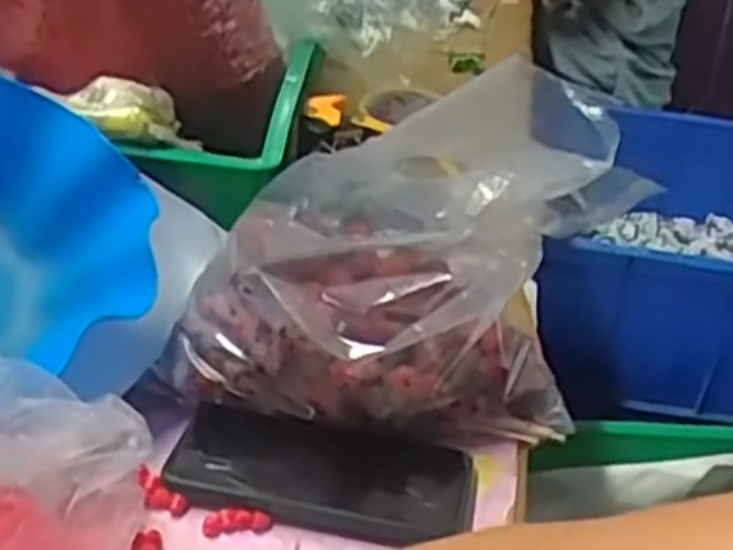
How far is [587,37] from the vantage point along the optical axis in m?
1.961

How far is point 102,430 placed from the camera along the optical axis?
482 millimetres

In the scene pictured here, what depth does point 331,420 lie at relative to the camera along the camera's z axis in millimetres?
594

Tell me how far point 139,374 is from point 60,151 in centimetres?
17.1

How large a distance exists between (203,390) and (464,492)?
168 mm

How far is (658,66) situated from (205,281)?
1527 mm

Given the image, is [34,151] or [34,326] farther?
[34,151]

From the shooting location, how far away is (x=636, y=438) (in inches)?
39.48

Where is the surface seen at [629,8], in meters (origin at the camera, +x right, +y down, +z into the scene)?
(0.518, -0.525, 2.011)

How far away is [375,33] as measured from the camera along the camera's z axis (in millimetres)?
1334

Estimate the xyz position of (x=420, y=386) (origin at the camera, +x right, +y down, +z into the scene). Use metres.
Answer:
(0.031, 0.065, 0.592)

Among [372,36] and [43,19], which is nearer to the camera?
[43,19]

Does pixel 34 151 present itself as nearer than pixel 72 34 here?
Yes

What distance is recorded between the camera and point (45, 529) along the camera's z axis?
0.509 metres

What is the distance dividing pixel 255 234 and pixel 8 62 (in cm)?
35.9

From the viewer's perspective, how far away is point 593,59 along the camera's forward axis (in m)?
1.939

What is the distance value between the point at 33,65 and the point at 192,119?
0.145 meters

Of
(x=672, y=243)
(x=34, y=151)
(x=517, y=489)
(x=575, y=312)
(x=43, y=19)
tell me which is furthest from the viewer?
(x=672, y=243)

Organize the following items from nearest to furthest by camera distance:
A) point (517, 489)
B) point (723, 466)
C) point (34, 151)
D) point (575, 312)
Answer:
1. point (517, 489)
2. point (34, 151)
3. point (723, 466)
4. point (575, 312)

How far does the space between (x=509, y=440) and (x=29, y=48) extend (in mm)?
526

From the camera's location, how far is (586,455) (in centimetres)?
98.7

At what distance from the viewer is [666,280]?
4.088ft

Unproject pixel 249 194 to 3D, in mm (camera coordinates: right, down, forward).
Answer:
(-84, -58, 742)
